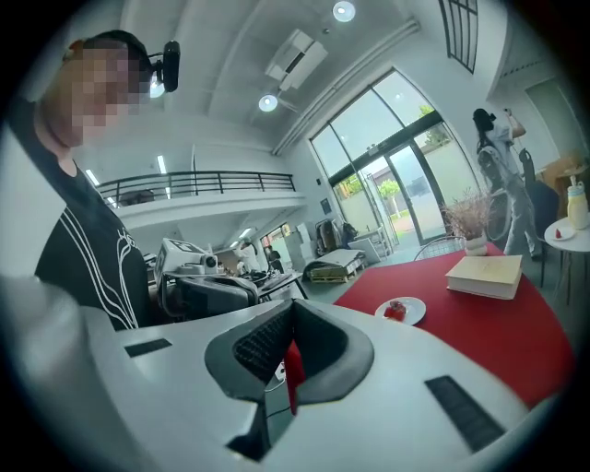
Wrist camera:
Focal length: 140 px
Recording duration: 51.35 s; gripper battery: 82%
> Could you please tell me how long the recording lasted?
51.35 s
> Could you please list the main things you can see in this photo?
In view are a gripper, a red-topped table, a thick book, a plate with red food, a vase of dried flowers, large windows, a railed balcony and some people.
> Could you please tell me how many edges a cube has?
A cube has twelve edges.
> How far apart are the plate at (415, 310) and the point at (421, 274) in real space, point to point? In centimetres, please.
25
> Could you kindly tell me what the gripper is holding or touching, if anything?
The gripper does not appear to be holding or touching anything.
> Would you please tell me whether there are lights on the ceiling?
Yes, there are lights on the ceiling.
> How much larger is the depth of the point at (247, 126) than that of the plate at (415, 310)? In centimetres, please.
399
